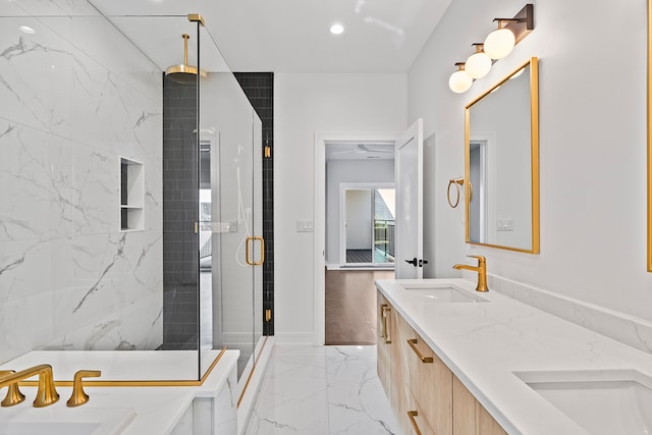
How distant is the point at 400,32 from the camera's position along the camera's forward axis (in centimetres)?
287

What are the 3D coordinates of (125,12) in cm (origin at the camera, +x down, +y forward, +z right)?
(-139, 252, -136)

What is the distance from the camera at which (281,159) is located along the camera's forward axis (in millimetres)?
3613

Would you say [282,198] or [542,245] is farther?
[282,198]

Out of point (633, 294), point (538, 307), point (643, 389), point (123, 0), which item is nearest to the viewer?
point (643, 389)

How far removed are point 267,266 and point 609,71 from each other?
9.81ft

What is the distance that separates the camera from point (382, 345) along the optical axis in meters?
2.17

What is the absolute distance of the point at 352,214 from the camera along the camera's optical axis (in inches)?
381

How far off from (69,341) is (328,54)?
9.15ft

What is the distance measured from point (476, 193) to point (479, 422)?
5.06 feet

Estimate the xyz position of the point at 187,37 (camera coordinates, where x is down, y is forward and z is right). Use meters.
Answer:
(-0.76, 1.57, -0.58)

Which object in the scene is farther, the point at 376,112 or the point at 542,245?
the point at 376,112

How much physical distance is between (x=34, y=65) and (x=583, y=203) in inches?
90.2

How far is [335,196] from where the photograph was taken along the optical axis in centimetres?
844

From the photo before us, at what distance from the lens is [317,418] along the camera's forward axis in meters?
2.25

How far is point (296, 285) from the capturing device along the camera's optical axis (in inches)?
143

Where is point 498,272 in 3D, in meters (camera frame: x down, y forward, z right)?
(0.28, 1.91, 0.89)

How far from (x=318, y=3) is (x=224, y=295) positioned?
1978 millimetres

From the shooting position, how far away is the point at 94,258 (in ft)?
5.38

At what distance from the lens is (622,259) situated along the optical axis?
1135 millimetres

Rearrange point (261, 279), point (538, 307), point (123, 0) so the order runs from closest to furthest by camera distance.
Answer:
point (538, 307) → point (123, 0) → point (261, 279)

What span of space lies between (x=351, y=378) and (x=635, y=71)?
2475mm

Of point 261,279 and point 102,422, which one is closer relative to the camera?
point 102,422
